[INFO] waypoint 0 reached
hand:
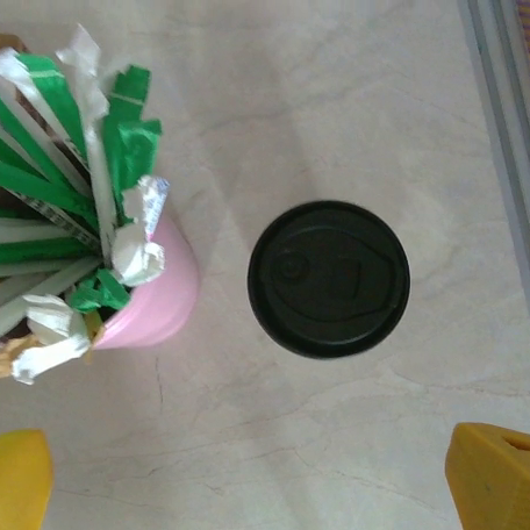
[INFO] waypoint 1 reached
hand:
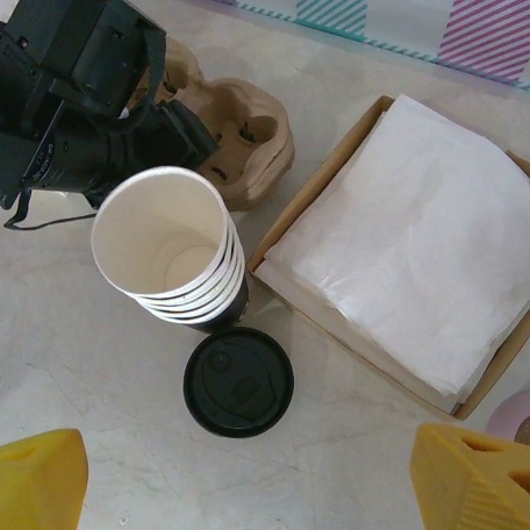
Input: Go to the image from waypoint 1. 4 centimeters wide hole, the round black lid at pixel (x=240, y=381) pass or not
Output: Nope
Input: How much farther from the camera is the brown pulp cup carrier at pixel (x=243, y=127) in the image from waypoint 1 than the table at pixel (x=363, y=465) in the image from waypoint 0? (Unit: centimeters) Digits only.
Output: 8.9
